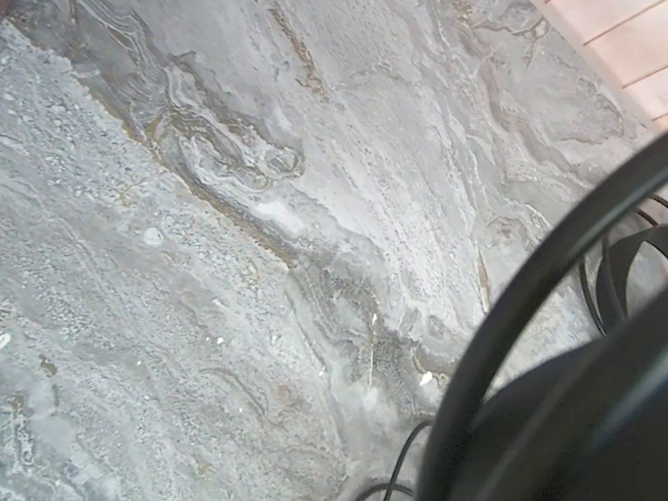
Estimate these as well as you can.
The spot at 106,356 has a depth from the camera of 353 mm.
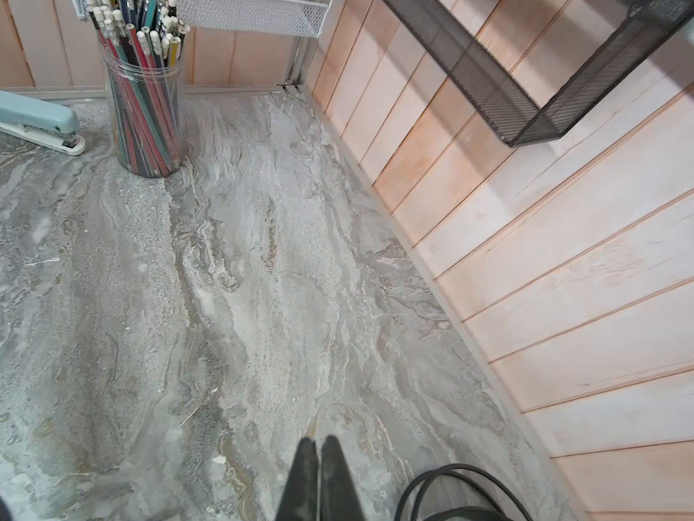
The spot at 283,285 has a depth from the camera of 441 mm.
